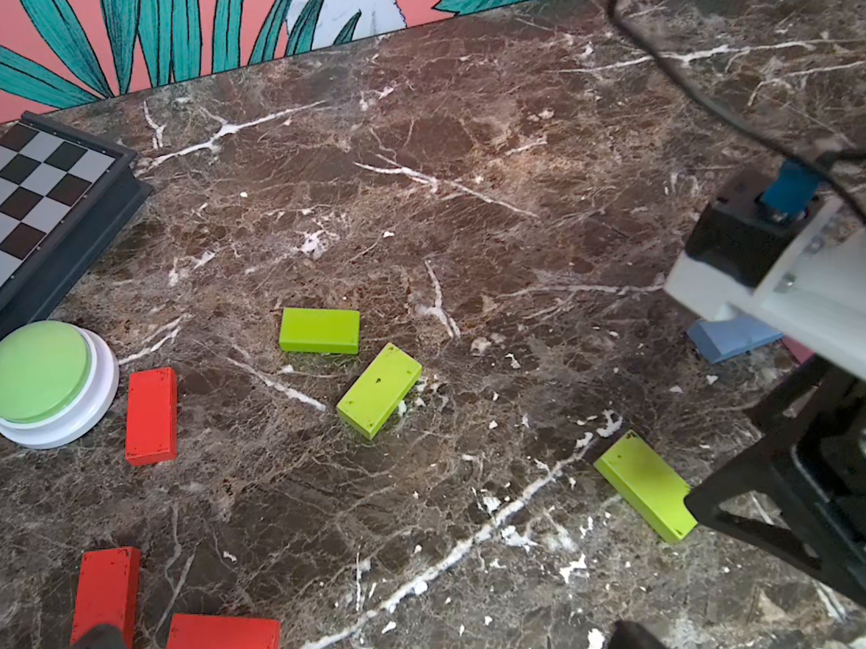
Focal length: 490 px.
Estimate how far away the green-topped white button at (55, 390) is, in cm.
33.4
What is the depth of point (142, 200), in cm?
44.4
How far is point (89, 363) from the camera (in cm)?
34.1
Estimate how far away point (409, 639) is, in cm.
28.6
